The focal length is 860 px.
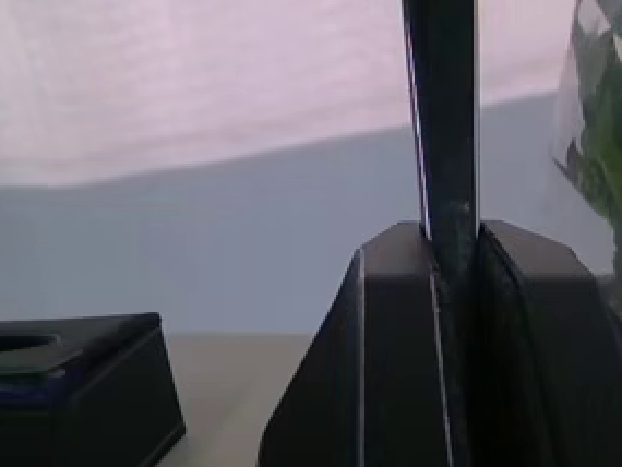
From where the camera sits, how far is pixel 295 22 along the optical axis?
81.0 centimetres

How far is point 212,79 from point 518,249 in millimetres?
801

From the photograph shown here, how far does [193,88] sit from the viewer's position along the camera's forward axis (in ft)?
2.86

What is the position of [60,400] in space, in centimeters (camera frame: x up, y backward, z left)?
(-9.1, -47.5, 13.6)

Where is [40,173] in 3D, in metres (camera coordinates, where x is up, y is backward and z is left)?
(0.069, -0.980, 0.307)

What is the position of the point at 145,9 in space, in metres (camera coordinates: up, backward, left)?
(0.227, -0.866, 0.168)

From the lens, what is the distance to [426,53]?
0.299ft

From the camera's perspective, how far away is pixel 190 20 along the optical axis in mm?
850

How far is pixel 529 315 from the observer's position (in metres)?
0.07

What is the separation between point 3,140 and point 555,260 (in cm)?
98.6

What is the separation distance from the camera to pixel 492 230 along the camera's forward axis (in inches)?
3.62

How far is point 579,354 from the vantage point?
0.225 feet

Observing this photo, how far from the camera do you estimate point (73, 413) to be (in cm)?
47.8

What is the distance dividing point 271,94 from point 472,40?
2.503 feet

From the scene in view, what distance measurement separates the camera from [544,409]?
0.212 feet
